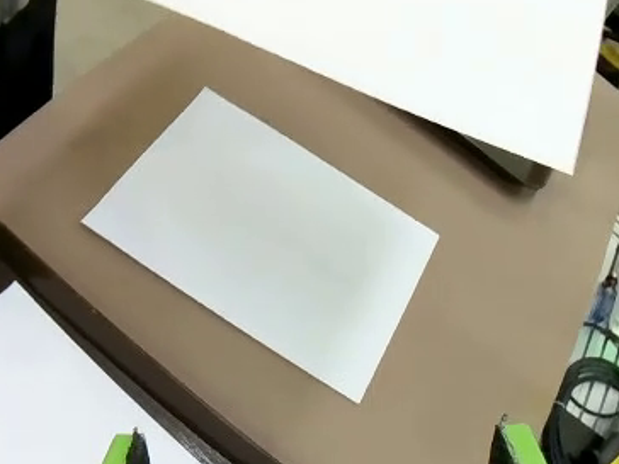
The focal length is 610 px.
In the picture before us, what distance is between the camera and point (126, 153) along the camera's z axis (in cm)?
58.0

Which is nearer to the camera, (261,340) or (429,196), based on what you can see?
(261,340)

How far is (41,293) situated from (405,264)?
35.3cm

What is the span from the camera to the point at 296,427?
50.3 cm

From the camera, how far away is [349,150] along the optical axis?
67.1 cm

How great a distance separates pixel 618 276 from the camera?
36.17 inches

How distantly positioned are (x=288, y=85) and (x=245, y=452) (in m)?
0.41

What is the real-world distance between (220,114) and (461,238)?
0.967ft

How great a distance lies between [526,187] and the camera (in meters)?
0.74

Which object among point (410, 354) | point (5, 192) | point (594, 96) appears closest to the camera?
point (5, 192)

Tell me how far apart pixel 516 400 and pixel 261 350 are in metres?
0.27

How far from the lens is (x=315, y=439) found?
503mm

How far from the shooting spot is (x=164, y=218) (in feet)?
1.83

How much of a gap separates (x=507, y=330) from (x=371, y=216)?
190mm

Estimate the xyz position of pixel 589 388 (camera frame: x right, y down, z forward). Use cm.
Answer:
(40.7, 22.3, 80.6)

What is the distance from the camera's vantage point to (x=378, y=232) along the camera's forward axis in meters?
0.63

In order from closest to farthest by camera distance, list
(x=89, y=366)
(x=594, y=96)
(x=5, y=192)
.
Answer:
(x=89, y=366), (x=5, y=192), (x=594, y=96)

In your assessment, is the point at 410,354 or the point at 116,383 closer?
the point at 116,383

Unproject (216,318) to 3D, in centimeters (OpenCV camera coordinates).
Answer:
(-8.1, 7.5, 52.8)

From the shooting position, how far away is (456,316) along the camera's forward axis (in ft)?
2.00

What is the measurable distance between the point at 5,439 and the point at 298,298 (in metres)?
0.29

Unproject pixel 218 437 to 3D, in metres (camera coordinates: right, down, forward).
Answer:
(-0.073, 0.164, 0.467)

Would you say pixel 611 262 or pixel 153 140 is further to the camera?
pixel 611 262
